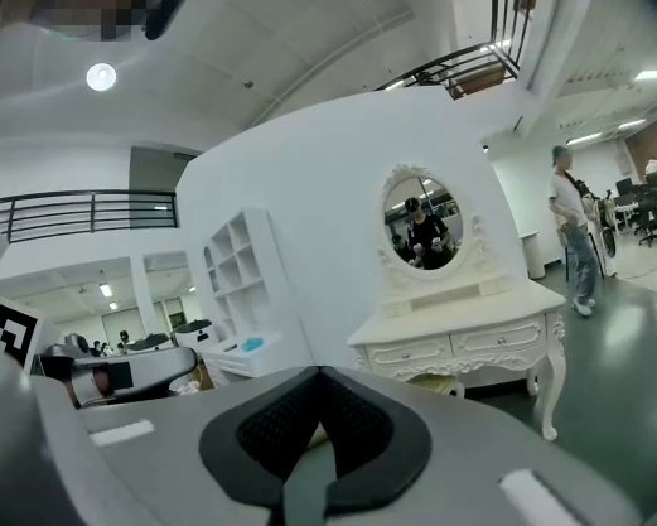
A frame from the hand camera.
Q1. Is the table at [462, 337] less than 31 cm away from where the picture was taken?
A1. no

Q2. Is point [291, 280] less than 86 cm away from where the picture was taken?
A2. no

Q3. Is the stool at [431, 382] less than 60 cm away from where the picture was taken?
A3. no

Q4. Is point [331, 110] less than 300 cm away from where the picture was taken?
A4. yes

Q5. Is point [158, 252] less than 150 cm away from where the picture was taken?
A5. no

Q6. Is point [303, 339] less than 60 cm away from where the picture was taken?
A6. no

